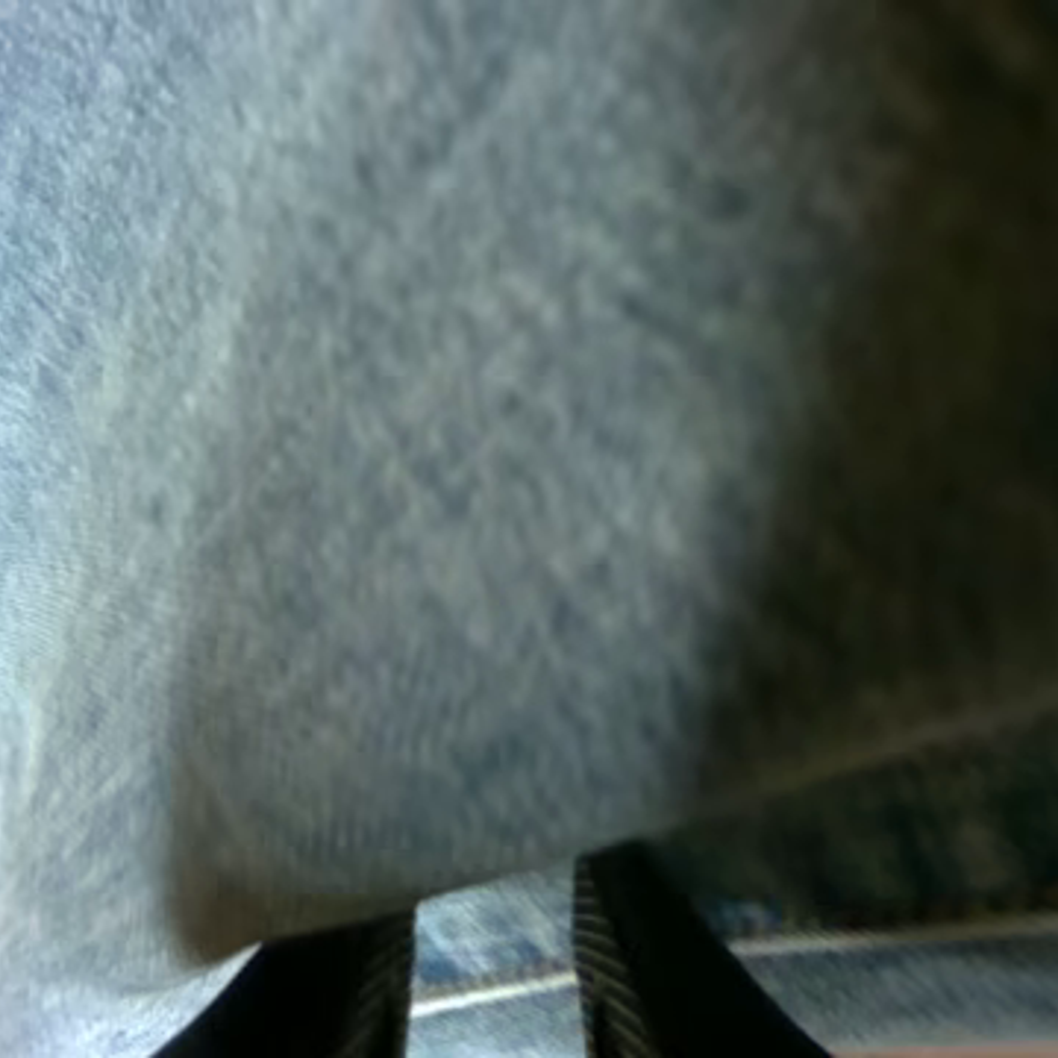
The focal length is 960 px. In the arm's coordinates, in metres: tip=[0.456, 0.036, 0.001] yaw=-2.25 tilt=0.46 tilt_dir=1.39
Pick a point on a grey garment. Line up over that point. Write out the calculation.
Grey garment: at (354, 451)
Where the gripper would land: (504, 845)
Error right in the picture: about -0.013 m
Error up in the picture: about 0.045 m
Picture right, in the arm's axes = (cos(yaw), sin(yaw)) = (cos(-2.25), sin(-2.25)) = (-0.628, -0.778)
Picture up, in the arm's axes = (-sin(yaw), cos(yaw)) = (0.778, -0.628)
Move = error right * picture right + error up * picture up = -0.013 * (-0.628, -0.778) + 0.045 * (0.778, -0.628) = (0.043, -0.018) m
New position = tip + move = (0.456, 0.036) + (0.043, -0.018) = (0.499, 0.018) m
Distance to move = sqrt(0.043^2 + (-0.018)^2) = 0.047 m
Already lined up (within 0.02 m)? 0.047 >= 0.02, so no
